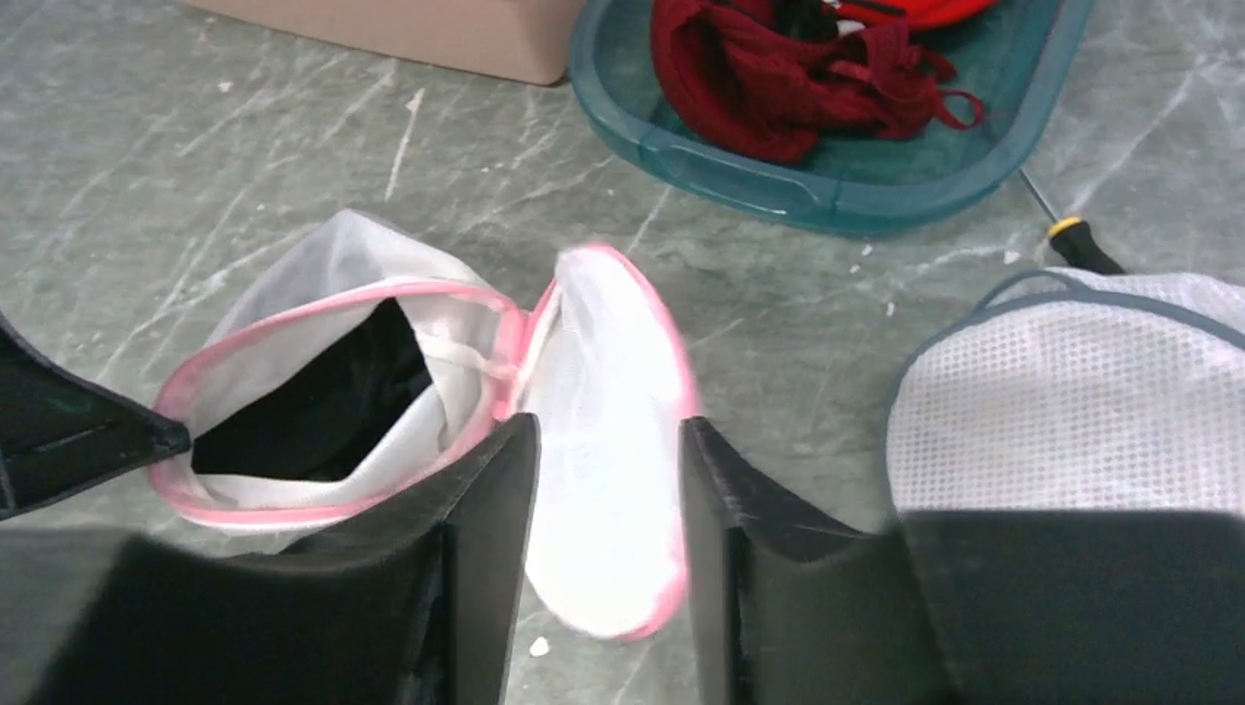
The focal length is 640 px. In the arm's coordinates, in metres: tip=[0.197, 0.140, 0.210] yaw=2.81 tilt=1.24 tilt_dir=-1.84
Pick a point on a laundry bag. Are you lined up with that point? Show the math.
Laundry bag: at (369, 360)
Going straight down, the gripper lands at: (702, 521)
Error right in the image ≈ -0.157 m
Error up in the image ≈ 0.074 m
Image right, in the arm's axes = (cos(yaw), sin(yaw)) = (cos(2.81), sin(2.81)) = (-0.946, 0.326)
Image up, in the arm's axes = (-sin(yaw), cos(yaw)) = (-0.326, -0.946)
Move = error right × image right + error up × image up = -0.157 × (-0.946, 0.326) + 0.074 × (-0.326, -0.946) = (0.124, -0.121) m
Target = tip + move = (0.197, 0.140) + (0.124, -0.121) = (0.321, 0.019) m
Distance to move = √(0.124² + (-0.121)²) = 0.173 m
Lined up (within 0.02 m)? 0.173 ≥ 0.02, so no
